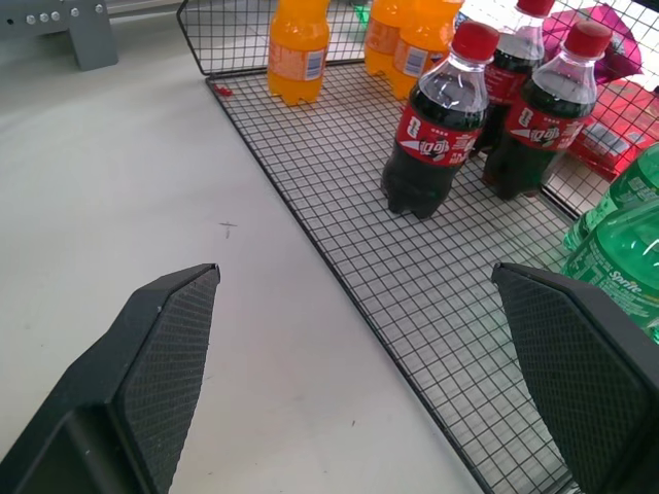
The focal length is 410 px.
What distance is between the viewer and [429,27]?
1.402 feet

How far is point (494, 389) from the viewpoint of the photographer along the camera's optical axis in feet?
0.889

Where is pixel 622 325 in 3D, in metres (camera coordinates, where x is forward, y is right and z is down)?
(0.066, 0.049, 0.013)

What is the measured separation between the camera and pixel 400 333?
0.286m

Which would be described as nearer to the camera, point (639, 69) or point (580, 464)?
point (580, 464)

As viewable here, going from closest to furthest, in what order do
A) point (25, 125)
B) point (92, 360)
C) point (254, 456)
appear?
point (92, 360) → point (254, 456) → point (25, 125)

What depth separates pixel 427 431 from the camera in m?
0.247

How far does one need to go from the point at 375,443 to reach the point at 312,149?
27.4 cm

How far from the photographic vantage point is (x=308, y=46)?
0.396 metres

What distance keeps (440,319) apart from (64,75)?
440 millimetres

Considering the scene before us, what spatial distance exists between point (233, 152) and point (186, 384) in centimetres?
33.0

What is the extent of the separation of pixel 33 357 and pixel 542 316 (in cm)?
27.0

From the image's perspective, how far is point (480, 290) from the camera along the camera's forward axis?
323mm

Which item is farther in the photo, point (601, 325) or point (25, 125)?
point (25, 125)

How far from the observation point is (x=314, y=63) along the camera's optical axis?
412mm

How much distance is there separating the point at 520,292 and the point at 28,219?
334 millimetres

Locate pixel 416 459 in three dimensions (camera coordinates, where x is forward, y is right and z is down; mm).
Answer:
(236, 52, 124)

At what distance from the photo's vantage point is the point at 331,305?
0.293 m

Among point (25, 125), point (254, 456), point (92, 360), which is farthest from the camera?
point (25, 125)

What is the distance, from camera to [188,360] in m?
0.080

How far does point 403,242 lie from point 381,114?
19.2cm

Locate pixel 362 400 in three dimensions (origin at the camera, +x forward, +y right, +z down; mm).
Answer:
(253, 23, 96)

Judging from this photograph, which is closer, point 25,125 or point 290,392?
point 290,392
